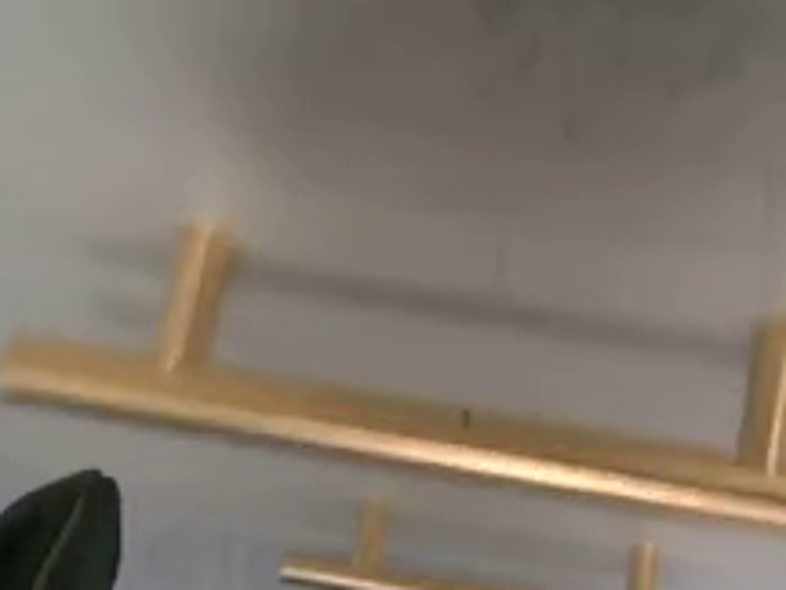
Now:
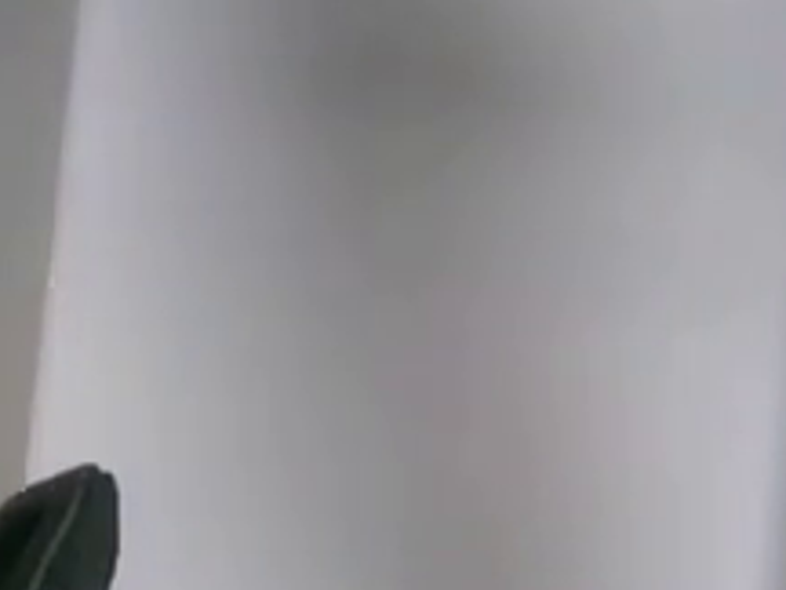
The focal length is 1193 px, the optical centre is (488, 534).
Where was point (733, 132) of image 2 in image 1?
out of view
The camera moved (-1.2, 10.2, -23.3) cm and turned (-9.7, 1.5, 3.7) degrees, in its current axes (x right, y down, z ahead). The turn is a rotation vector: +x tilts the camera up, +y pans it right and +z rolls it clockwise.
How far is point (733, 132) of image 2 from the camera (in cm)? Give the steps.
Match in image 1: out of view, so can't triangulate
Depth by eye ≈ 48.8 cm
